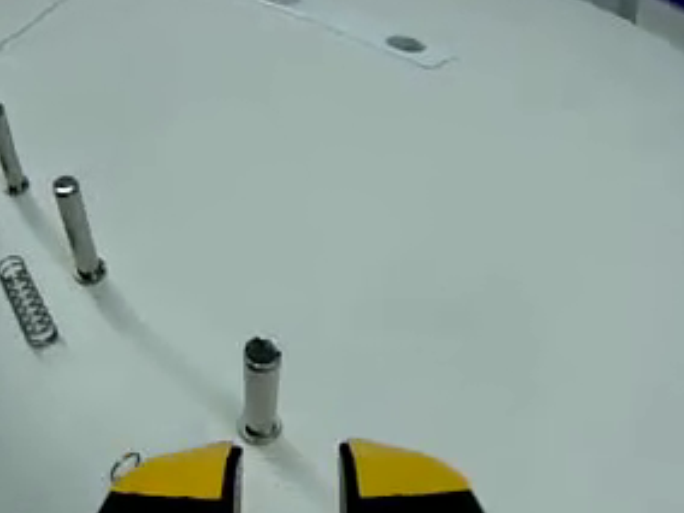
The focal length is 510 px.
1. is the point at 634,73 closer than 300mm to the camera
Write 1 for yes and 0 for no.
0
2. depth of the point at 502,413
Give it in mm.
209
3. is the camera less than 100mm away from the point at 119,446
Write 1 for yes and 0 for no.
0
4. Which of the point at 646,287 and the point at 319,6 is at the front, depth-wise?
point at 646,287
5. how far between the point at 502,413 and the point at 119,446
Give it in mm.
158
